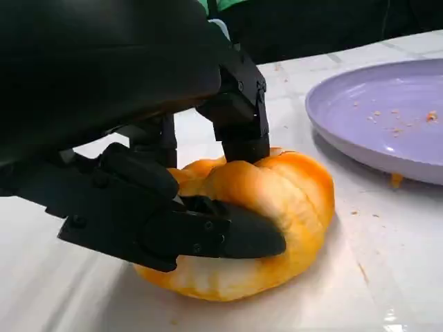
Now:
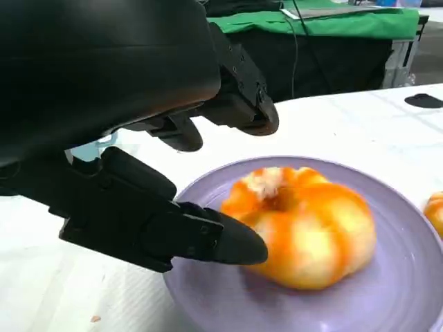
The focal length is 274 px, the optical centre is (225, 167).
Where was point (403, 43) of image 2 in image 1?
out of view
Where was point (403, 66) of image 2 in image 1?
out of view
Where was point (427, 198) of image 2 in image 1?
out of view
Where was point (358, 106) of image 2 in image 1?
out of view
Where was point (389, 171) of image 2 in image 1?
out of view
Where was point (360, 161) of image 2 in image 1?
out of view
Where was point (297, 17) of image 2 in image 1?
out of view
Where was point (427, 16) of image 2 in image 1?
out of view
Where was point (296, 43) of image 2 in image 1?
out of view
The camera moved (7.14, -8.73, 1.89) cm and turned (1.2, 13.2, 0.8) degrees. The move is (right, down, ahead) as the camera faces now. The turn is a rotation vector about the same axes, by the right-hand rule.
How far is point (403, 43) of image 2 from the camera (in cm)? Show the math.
Same point in image 1: out of view, so can't triangulate
Depth by eye: about 75.0 cm
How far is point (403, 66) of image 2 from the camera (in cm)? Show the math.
Same point in image 1: out of view, so can't triangulate
Depth by eye: about 78.8 cm
